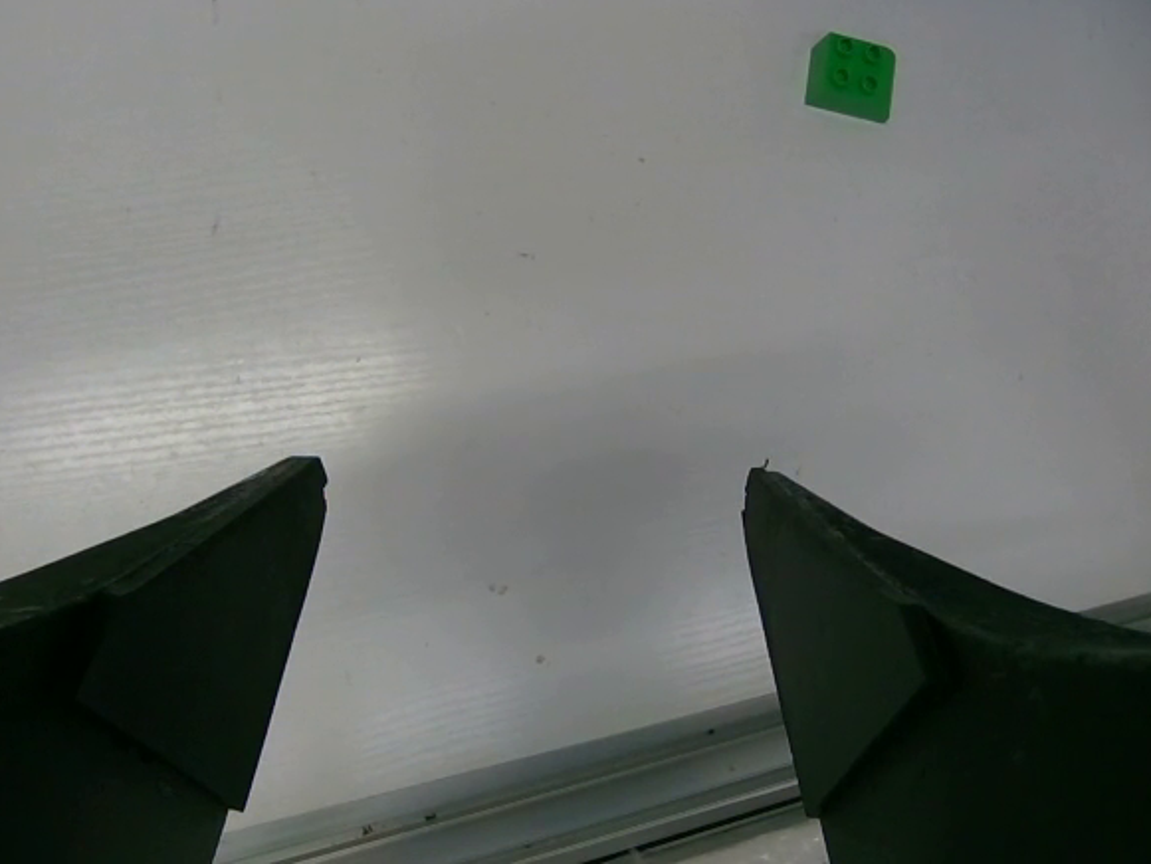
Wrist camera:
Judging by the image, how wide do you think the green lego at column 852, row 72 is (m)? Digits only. 0.045
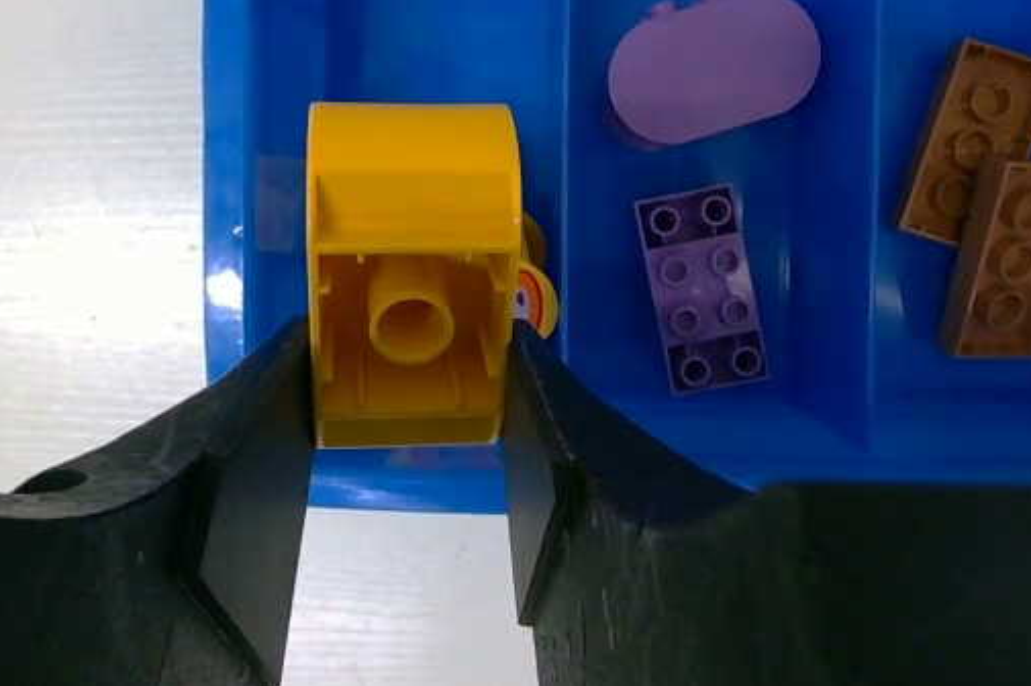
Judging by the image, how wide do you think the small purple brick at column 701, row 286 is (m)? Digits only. 0.031
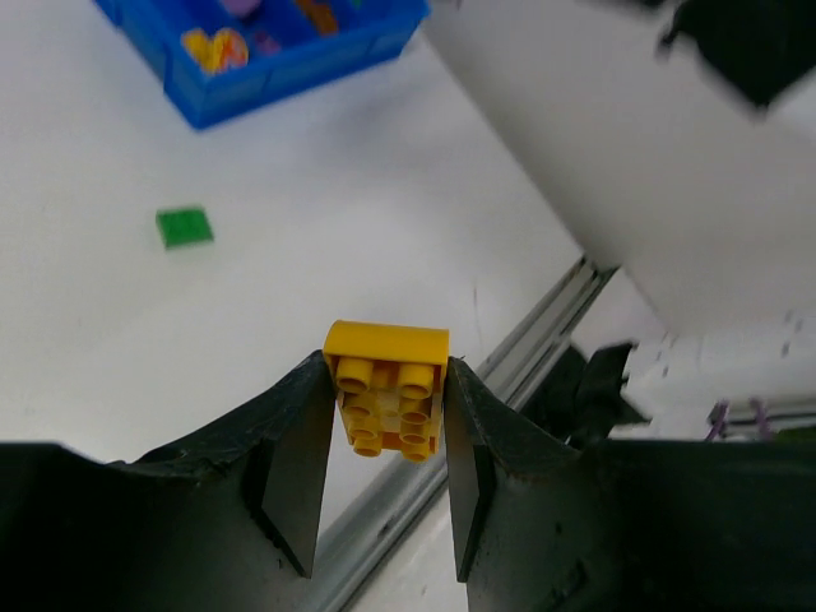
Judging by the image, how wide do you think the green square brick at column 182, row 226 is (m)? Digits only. 0.044
